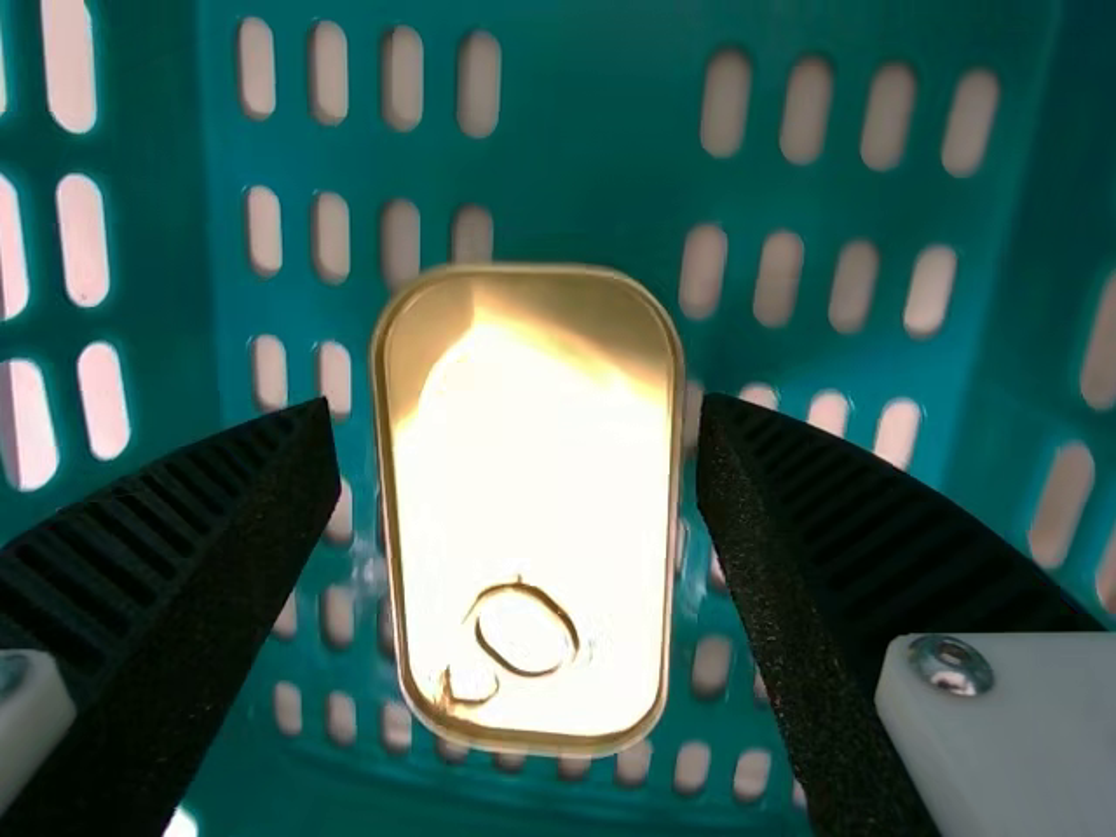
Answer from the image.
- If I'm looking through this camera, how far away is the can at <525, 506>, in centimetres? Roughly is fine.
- 13 centimetres
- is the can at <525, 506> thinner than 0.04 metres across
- no
